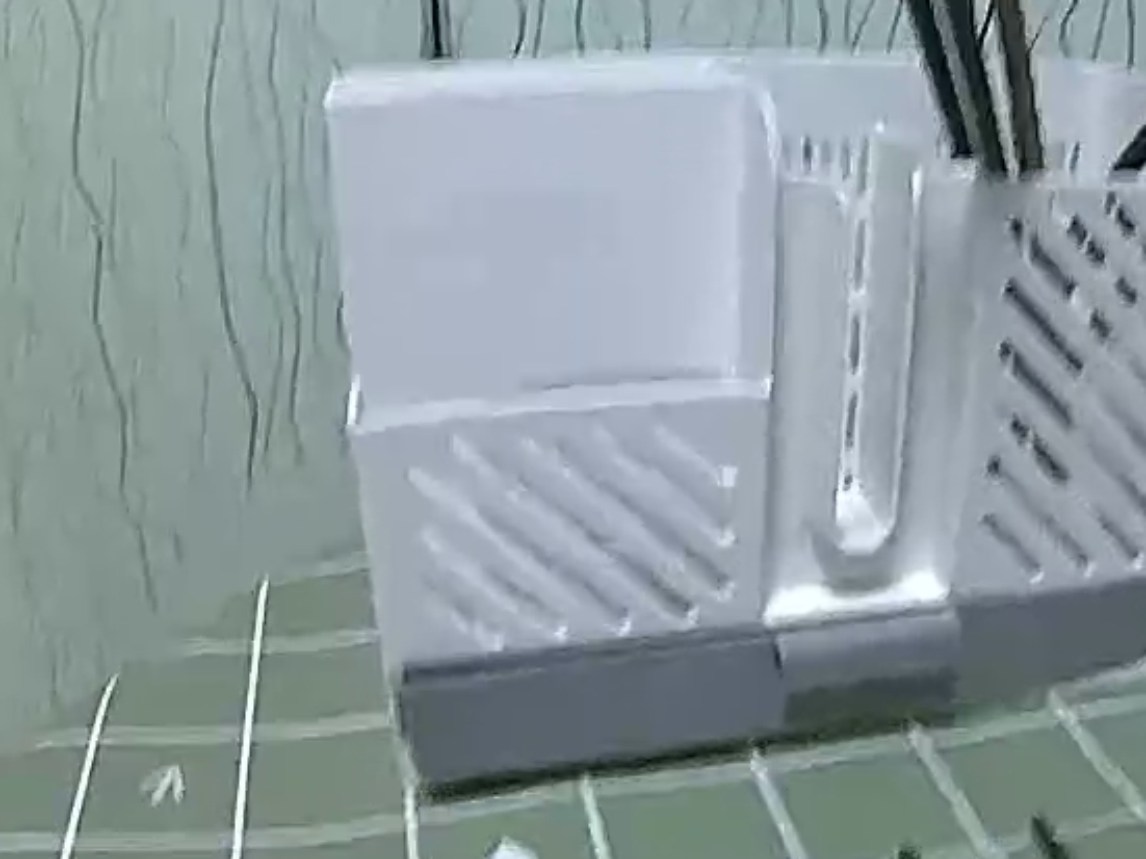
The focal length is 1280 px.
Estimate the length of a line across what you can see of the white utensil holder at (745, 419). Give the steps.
True span ≈ 19.4 cm
Opposite edges: (778, 54), (825, 724)
Span in pixels = √((825 − 778)² + (724 − 54)²) = 672 px
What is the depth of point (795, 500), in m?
0.339
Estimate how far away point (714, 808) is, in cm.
34.1
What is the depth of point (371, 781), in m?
0.351
